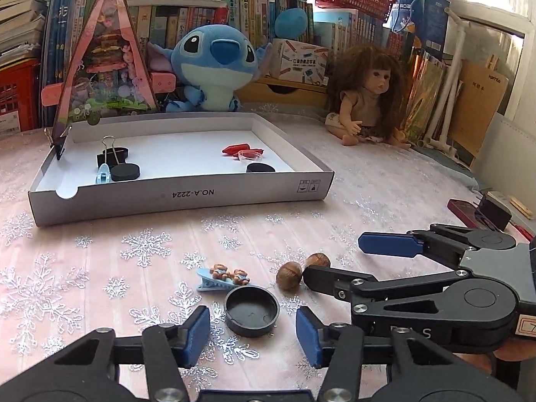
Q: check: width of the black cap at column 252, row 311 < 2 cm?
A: nope
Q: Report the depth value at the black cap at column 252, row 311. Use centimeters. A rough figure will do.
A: 18
